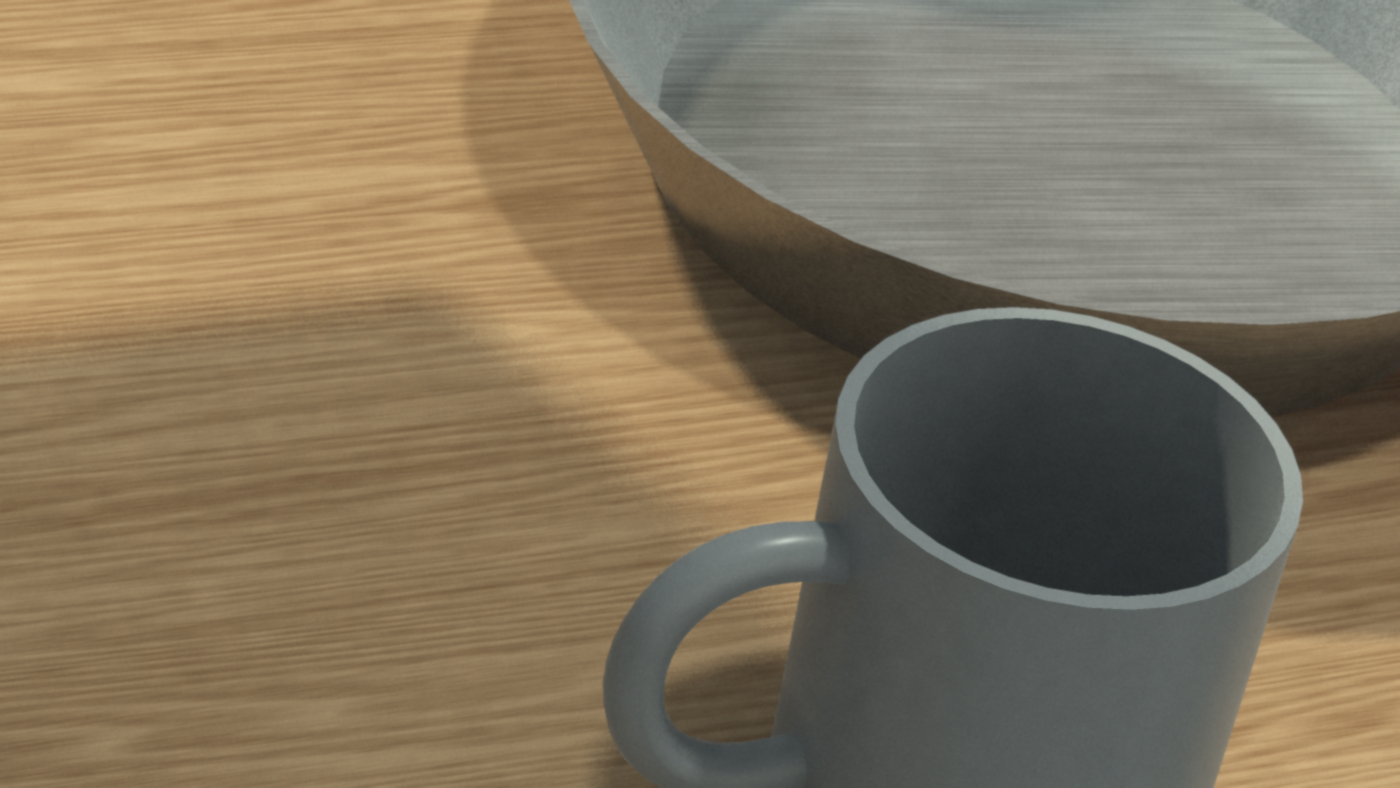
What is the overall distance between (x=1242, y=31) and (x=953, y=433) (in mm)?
267

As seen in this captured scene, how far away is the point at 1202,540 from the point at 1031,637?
70mm

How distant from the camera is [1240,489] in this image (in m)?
0.538

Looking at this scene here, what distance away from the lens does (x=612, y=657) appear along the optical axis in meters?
0.512

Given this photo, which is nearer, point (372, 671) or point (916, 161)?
point (372, 671)

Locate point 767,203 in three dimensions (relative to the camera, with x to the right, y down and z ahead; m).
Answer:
(0.013, -0.038, 0.633)

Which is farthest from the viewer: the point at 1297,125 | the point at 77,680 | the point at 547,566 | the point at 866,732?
the point at 1297,125

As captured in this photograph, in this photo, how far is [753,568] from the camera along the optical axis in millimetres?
504

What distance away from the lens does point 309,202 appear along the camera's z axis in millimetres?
688

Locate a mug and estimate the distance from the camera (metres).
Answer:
[962, 642], 0.497 metres

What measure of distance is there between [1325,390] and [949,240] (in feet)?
0.293

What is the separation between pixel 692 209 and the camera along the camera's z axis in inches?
26.56

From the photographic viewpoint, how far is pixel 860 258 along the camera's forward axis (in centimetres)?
62.8

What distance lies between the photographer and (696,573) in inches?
19.82

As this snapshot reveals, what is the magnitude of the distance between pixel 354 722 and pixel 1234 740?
162mm

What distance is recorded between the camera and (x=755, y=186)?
63.4 centimetres

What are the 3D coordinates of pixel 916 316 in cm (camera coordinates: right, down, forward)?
(4.3, -1.5, 64.0)

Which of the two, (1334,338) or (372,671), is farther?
(1334,338)
